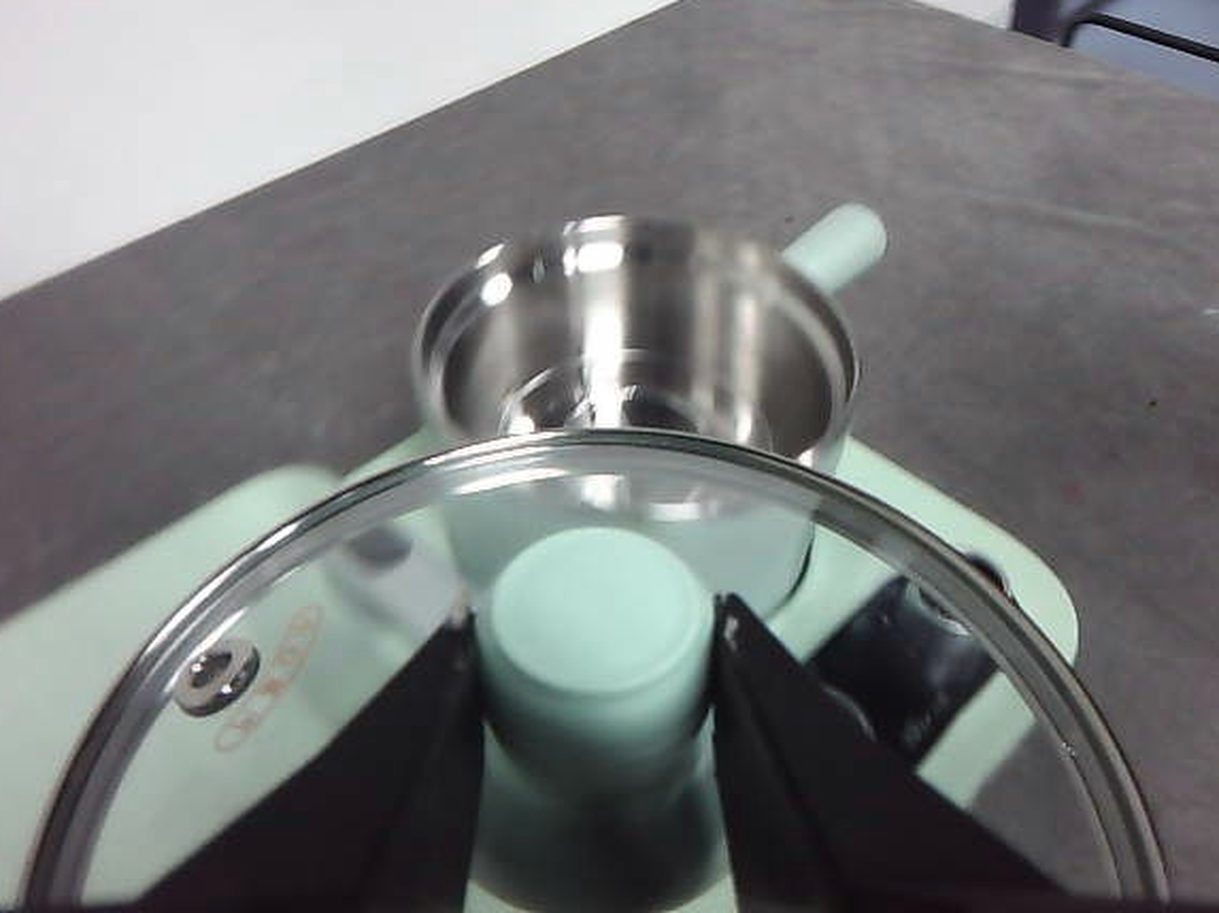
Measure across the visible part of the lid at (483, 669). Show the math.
Physical size ≈ 15.4 cm
Edge pixels: (128, 669), (1069, 669)
Size in the image = 1069 - 128 = 941 px
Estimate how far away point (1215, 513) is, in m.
0.471
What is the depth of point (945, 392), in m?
0.533
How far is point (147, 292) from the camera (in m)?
0.593
